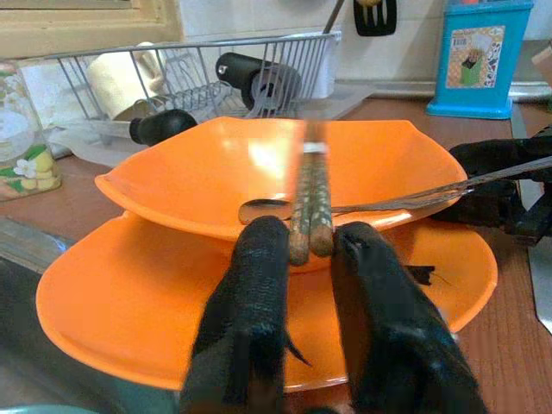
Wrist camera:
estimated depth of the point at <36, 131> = 0.335 meters
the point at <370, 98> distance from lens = 0.640 meters
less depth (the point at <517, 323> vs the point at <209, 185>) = the point at <517, 323>
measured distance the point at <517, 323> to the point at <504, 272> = 0.039 meters
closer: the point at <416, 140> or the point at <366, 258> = the point at <366, 258>
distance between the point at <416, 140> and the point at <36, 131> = 0.342 meters
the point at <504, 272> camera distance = 0.198 meters
